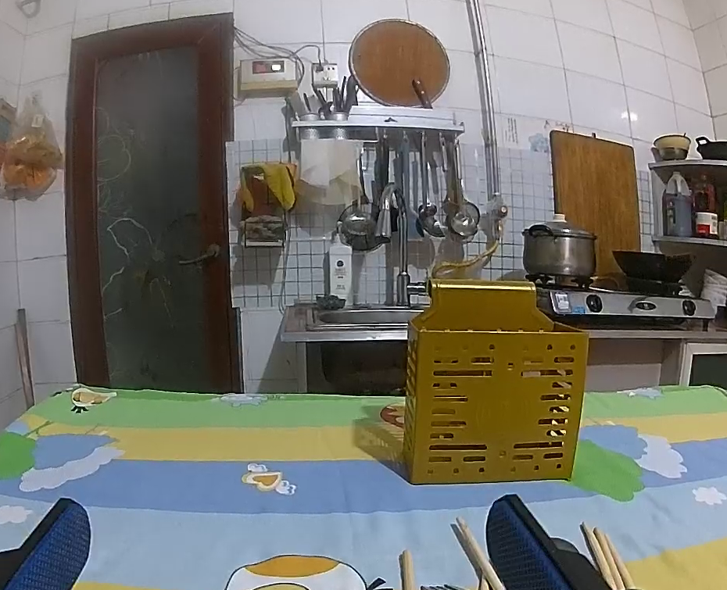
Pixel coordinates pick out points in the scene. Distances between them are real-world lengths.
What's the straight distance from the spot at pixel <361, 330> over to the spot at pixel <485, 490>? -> 77.9cm
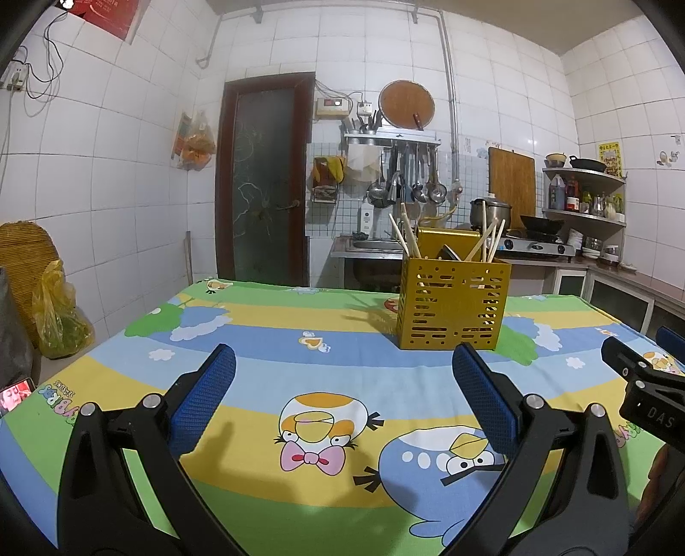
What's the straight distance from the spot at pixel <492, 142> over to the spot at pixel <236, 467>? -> 203.6cm
